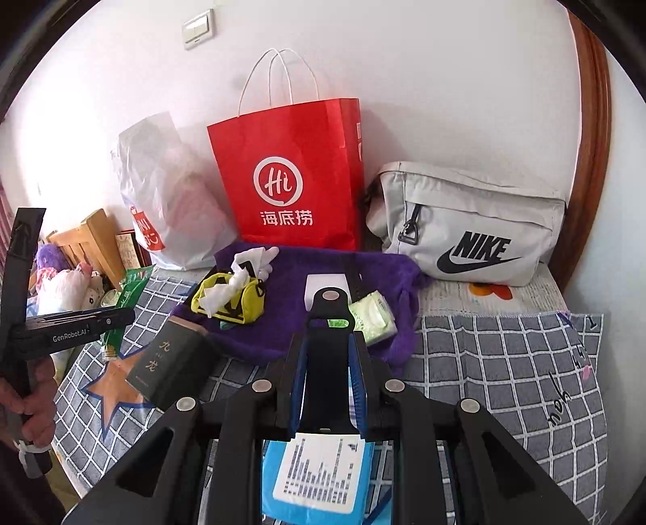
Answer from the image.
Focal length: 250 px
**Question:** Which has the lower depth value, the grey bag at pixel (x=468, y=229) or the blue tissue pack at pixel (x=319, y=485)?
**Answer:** The blue tissue pack

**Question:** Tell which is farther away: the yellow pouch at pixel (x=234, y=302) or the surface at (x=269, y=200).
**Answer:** The surface at (x=269, y=200)

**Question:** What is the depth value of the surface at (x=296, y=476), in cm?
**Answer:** 14.9 cm

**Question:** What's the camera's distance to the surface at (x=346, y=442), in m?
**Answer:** 0.169 m

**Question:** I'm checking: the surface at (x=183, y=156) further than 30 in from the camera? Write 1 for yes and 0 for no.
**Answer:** 0

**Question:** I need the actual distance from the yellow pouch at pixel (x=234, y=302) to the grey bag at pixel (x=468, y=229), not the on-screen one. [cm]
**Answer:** 35.3 cm

